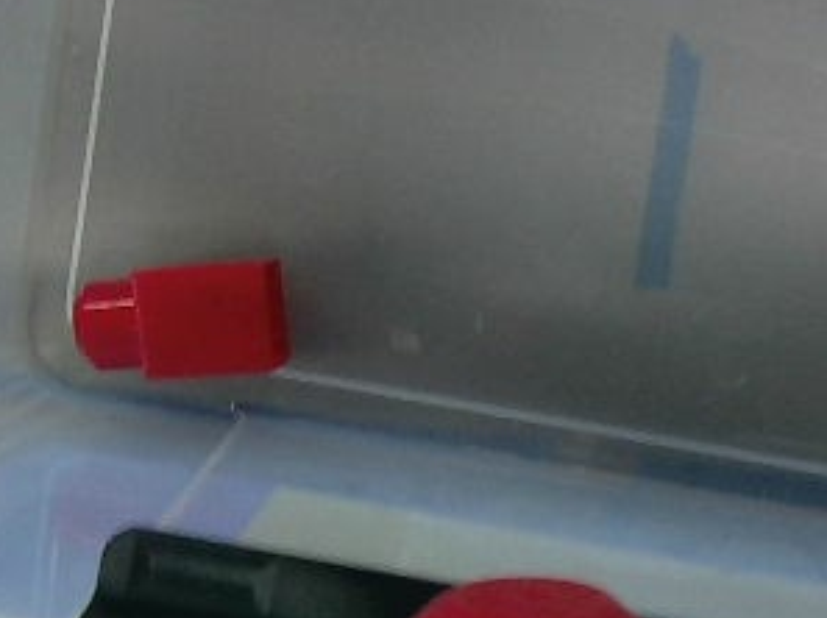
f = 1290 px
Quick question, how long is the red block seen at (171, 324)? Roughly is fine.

6 cm

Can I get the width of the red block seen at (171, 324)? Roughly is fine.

3 cm

